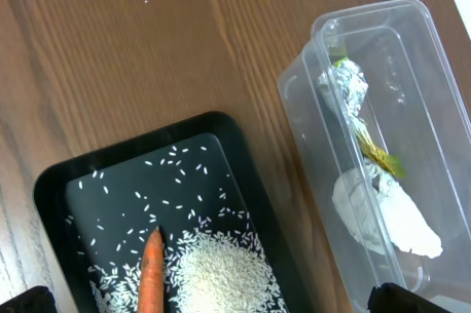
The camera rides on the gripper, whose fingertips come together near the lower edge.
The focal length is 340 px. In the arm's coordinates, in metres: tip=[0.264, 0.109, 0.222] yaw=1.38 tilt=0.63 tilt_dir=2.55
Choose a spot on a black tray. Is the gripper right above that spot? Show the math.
Black tray: at (111, 209)
Spot straight below the gripper: (141, 248)
Error right in the image ≈ -0.029 m
Error up in the image ≈ 0.036 m
Image right, in the arm's axes = (cos(yaw), sin(yaw)) = (cos(1.38), sin(1.38)) = (0.190, 0.982)
Image up, in the arm's axes = (-sin(yaw), cos(yaw)) = (-0.982, 0.190)
Move = error right * image right + error up * image up = -0.029 * (0.190, 0.982) + 0.036 * (-0.982, 0.190) = (-0.041, -0.022) m
New position = tip + move = (0.264, 0.109) + (-0.041, -0.022) = (0.223, 0.087) m
Distance to move = sqrt((-0.041)^2 + (-0.022)^2) = 0.047 m
Lined up (within 0.02 m)? 0.047 >= 0.02, so no
